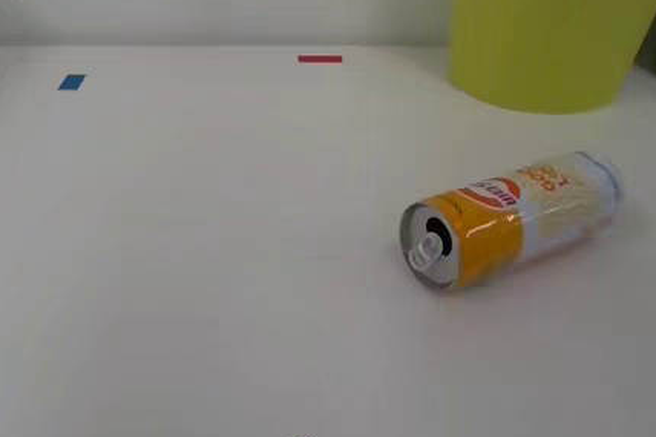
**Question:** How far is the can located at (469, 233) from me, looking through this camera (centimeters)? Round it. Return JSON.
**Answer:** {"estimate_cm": 32}

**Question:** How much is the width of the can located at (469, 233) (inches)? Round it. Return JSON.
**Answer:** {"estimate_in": 2}

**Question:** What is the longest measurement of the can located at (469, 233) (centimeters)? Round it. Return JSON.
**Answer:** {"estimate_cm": 14}

